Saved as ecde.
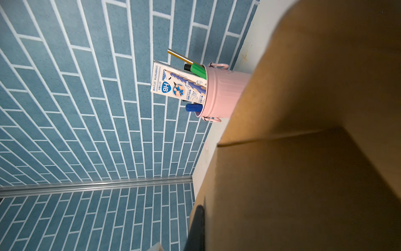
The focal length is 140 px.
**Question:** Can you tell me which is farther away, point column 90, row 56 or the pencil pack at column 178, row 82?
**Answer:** point column 90, row 56

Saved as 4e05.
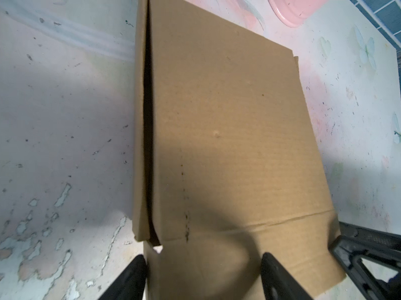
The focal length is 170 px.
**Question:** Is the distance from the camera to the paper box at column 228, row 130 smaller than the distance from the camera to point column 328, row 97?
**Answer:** yes

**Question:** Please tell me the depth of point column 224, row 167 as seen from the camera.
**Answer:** roughly 10.3 cm

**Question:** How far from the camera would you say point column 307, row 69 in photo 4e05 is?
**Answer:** roughly 29.7 cm

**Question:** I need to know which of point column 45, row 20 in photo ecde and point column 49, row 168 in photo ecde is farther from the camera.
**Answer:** point column 49, row 168 in photo ecde

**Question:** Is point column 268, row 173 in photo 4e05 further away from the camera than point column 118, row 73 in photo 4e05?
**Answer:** no

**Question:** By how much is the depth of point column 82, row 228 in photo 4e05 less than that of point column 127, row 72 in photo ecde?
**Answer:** 24.0 cm

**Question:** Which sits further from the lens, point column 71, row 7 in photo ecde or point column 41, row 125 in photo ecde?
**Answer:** point column 41, row 125 in photo ecde

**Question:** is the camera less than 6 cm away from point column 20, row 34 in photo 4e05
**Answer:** no

